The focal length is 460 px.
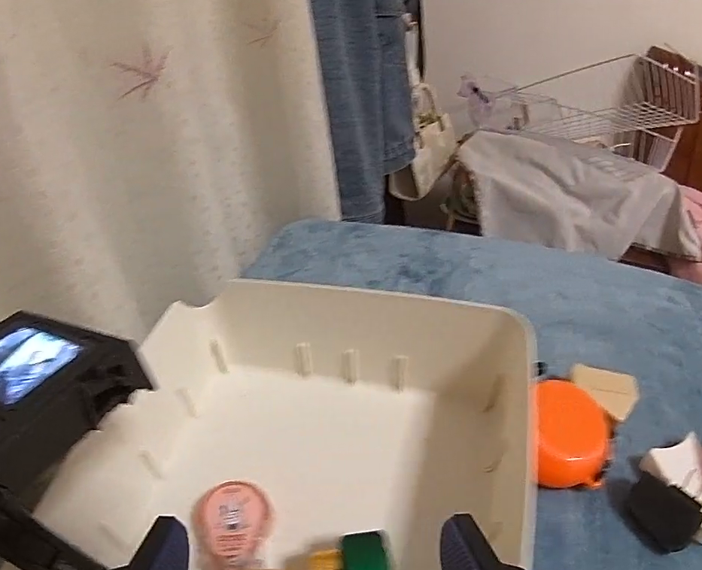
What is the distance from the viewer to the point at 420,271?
0.490 meters

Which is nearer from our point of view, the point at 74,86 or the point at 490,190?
the point at 74,86

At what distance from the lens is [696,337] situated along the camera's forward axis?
0.400 m

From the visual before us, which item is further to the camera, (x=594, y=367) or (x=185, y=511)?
(x=594, y=367)

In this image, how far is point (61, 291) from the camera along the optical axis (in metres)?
0.270

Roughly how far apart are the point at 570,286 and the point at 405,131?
0.470 meters

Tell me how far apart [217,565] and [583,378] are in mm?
295

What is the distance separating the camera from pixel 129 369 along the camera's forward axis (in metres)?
0.175

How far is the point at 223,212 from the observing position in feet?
1.533

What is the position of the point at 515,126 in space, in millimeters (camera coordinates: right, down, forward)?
(462, -472, 1223)

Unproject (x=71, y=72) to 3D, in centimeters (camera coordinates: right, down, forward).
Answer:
(-20.7, -18.3, 29.1)

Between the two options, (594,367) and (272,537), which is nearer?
(272,537)

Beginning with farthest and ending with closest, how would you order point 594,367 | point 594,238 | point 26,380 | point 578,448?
point 594,238 > point 594,367 > point 578,448 > point 26,380

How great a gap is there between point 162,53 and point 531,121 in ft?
3.662

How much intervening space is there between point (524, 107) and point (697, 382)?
104.1 centimetres

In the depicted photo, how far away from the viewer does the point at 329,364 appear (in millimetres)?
353

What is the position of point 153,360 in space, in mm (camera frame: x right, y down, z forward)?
(-132, 47, 289)

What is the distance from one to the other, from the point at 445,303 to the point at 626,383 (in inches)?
6.74

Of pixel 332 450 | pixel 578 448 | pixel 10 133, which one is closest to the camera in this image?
pixel 10 133

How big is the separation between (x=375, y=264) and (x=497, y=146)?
2.107 feet

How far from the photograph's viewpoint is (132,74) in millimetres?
334

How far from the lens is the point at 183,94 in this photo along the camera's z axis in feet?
1.239

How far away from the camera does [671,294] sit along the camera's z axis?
46.1 centimetres
